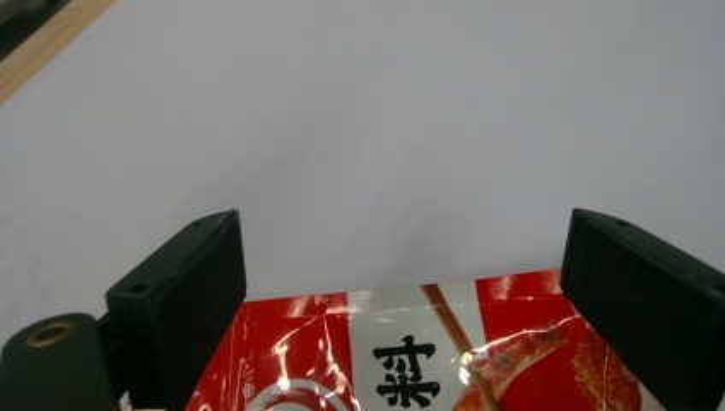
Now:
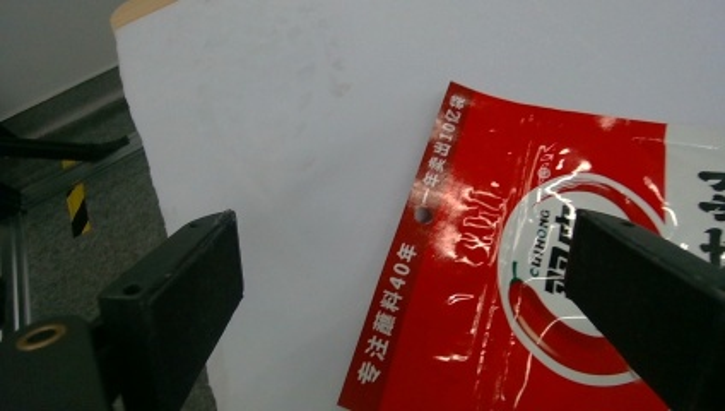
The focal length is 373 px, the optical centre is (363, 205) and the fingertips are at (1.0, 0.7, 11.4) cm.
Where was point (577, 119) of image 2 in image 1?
[270, 308]
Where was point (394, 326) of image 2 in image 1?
out of view
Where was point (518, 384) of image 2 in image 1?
out of view
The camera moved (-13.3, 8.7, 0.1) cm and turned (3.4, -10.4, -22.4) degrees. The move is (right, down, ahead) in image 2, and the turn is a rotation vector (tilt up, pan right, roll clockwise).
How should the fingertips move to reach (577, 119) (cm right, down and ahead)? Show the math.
Match in image 1: (270, 308)
Lens distortion: small
Corrected for the turn = (270, 308) rotated by (-3.4, 10.4, 22.4) degrees = (302, 298)
Shift in x = 302 − 577 = -275 px
Pixels from centre = 302 − 363 = -61 px
Depth = (focal length × move right − pixels from centre × move ahead) / shift = (373 × (-13.3) − (-61) × 0.1) / (-275) = (-4960.9 − (-6.1)) / (-275) = -4954.8 / (-275) = 18.0 cm
Right of the camera = (x − centre x) × depth / focal length = (577 − 363) × 18.0 / 373 = 10.3 cm
Down from the camera = (y − centre y) × depth / focal length = (119 − 205) × 18.0 / 373 = -4.2 cm
Offset = (right, down, depth) − fingertips = (10.3, -4.2, 18.0) − (1.0, 0.7, 11.4) = (9.3, -4.9, 6.6) cm
Between the fingers? no
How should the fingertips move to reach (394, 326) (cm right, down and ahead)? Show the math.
Match in image 1: out of view, so can't triangulate
Depth ≈ 14.3 cm
Right of the camera = (x − centre x) × depth / focal length = (394 − 363) × 14.3 / 373 = 1.2 cm
Down from the camera = (y − centre y) × depth / focal length = (326 − 205) × 14.3 / 373 = 4.6 cm
Offset = (right, down, depth) − fingertips = (1.2, 4.6, 14.3) − (1.0, 0.7, 11.4) = (0.2, 3.9, 2.9) cm
Between the fingers? no
